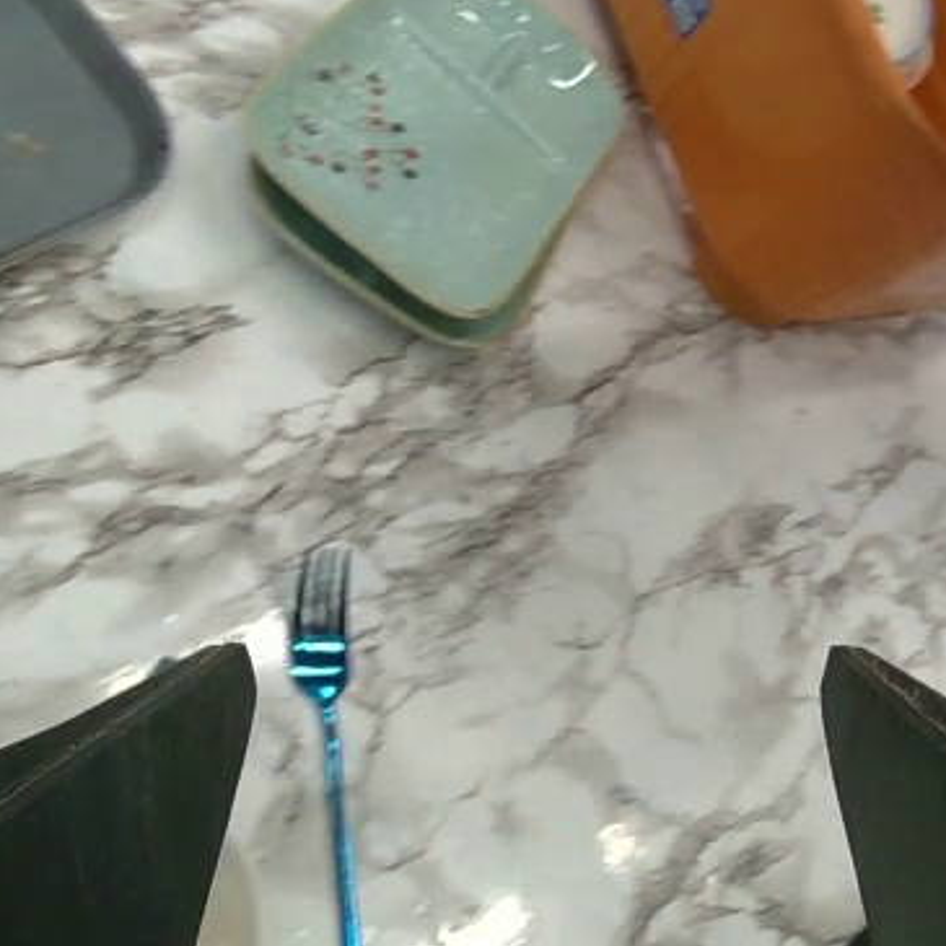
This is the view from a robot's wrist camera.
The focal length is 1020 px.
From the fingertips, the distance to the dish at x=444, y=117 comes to 40.9cm.
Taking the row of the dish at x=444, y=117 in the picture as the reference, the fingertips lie below it.
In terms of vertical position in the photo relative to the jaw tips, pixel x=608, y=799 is further down.
